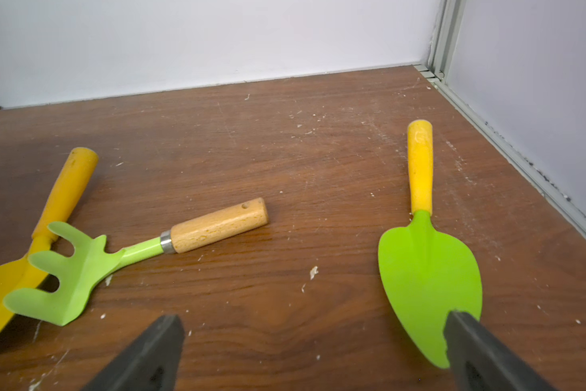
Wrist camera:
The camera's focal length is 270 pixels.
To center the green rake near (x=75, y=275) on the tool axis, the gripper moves 18 cm left and 8 cm down.
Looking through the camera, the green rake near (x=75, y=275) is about 22 cm away.
